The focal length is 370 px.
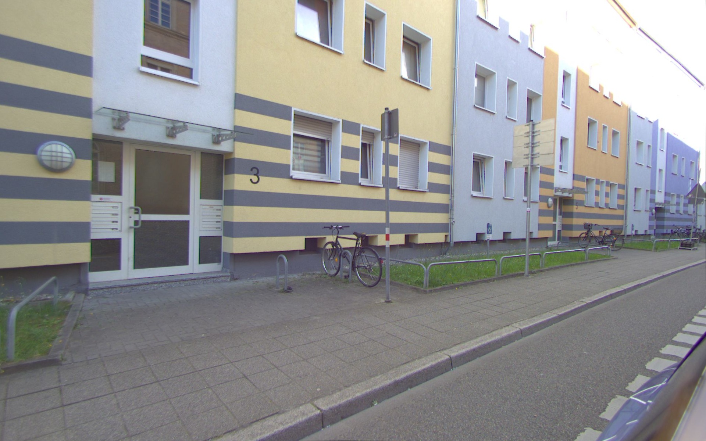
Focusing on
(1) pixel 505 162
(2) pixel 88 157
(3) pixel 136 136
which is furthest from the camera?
(1) pixel 505 162

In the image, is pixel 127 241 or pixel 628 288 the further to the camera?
pixel 628 288

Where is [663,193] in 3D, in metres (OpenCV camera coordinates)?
(21.15, -1.48, 24.50)

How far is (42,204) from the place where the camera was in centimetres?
481

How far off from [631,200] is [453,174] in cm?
1674

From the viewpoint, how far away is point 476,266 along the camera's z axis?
8684mm

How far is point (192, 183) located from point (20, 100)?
2470 millimetres

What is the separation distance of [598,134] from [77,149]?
21.0 m

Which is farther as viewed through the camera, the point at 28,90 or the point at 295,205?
the point at 295,205

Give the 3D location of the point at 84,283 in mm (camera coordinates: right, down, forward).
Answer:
(-3781, 921, 5231)

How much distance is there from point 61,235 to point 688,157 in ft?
123

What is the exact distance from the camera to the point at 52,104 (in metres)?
4.81

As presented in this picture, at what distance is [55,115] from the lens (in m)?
4.85

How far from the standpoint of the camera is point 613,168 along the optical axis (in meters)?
19.3

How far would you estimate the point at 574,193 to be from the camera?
16566mm

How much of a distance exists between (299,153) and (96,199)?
3834 mm

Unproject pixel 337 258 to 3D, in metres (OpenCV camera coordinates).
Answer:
(-0.22, 0.81, 7.34)

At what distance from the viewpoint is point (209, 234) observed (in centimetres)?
668

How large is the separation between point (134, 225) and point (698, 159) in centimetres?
3934

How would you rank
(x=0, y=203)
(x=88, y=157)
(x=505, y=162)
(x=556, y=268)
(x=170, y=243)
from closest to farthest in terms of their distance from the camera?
(x=0, y=203) → (x=88, y=157) → (x=170, y=243) → (x=556, y=268) → (x=505, y=162)

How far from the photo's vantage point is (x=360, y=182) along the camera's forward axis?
8.49m

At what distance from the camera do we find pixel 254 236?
22.3 ft

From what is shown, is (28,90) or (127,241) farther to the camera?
(127,241)
